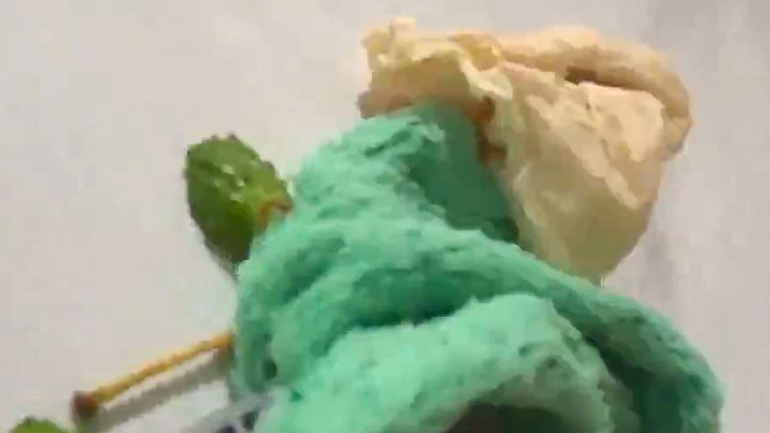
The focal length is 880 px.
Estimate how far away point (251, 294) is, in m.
0.116
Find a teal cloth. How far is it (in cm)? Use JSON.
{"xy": [436, 344], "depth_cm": 10.0}
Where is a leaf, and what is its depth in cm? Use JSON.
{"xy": [232, 185], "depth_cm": 13.5}
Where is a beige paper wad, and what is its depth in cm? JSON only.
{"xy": [561, 129], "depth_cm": 14.7}
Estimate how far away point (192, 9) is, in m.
0.160
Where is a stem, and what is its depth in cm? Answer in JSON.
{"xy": [149, 374], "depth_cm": 11.3}
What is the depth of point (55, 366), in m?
0.108
